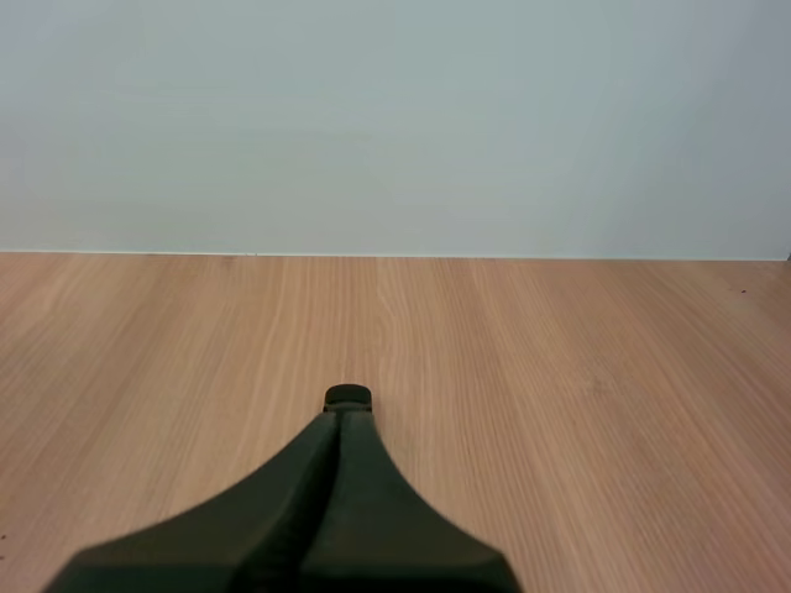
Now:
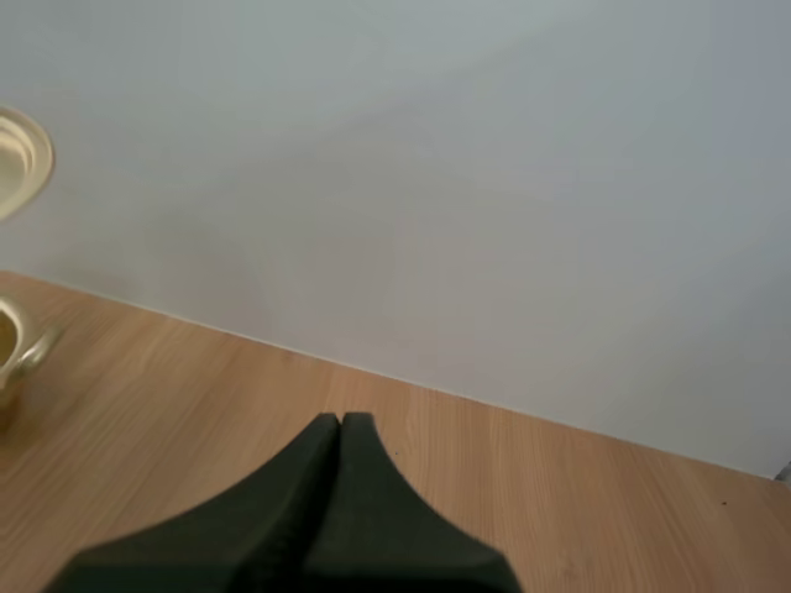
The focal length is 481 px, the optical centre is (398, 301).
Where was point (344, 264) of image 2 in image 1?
[254, 125]
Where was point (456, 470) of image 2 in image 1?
[446, 324]
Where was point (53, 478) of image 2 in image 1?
out of view
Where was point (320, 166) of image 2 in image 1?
out of view
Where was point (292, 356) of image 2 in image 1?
[231, 260]
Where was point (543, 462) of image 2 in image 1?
[541, 297]
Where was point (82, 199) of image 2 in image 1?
out of view
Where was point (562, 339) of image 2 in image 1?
[530, 151]
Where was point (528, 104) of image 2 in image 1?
out of view
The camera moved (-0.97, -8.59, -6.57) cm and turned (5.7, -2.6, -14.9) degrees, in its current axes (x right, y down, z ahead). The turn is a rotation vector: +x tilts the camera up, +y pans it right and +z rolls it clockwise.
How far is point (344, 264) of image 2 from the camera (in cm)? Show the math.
Match in image 1: (254, 125)
Lens distortion: small
Corrected for the turn = (254, 125) rotated by (-5.7, 2.6, 14.9) degrees = (323, 152)
Parallax in y = 152 - 264 = -112 px
Pixels from centre = 152 - 301 = -149 px
Depth = (focal length * move down - pixels from centre * move ahead) / parallax = (481 * (-8.59) - (-149) * (-6.57)) / (-112) = (-4131.79 - 978.93) / (-112) = -5110.72 / (-112) = 45.6 cm
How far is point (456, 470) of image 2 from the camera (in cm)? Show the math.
Match in image 1: (446, 324)
Lens distortion: small
Corrected for the turn = (446, 324) rotated by (-5.7, 2.6, 14.9) degrees = (455, 387)
Parallax in y = 387 - 470 = -83 px
Pixels from centre = 387 - 301 = 86 px
Depth = (focal length * move down - pixels from centre * move ahead) / parallax = (481 * (-8.59) - 86 * (-6.57)) / (-83) = (-4131.79 - (-565.02)) / (-83) = -3566.77 / (-83) = 43.0 cm
